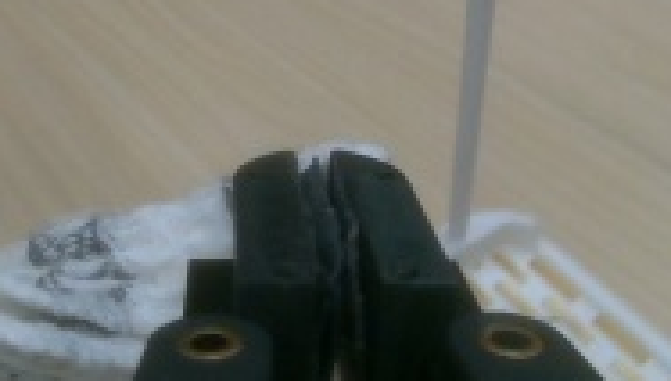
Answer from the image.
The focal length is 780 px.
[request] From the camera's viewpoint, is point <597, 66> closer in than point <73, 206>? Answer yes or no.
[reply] No.
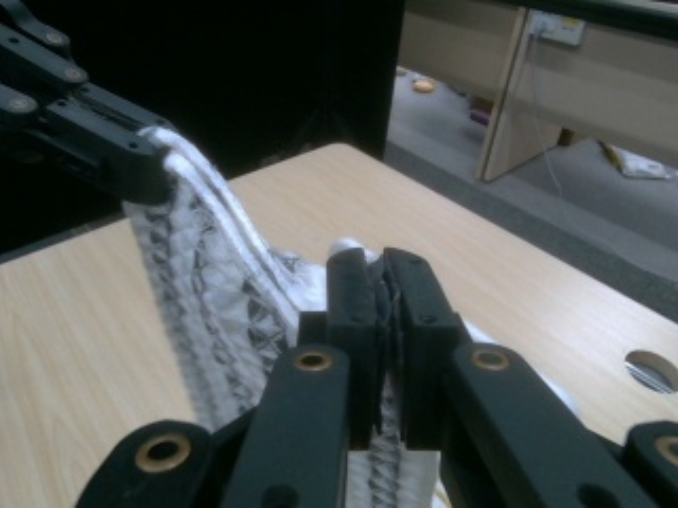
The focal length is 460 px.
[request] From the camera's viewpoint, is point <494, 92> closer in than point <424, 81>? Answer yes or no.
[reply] Yes.
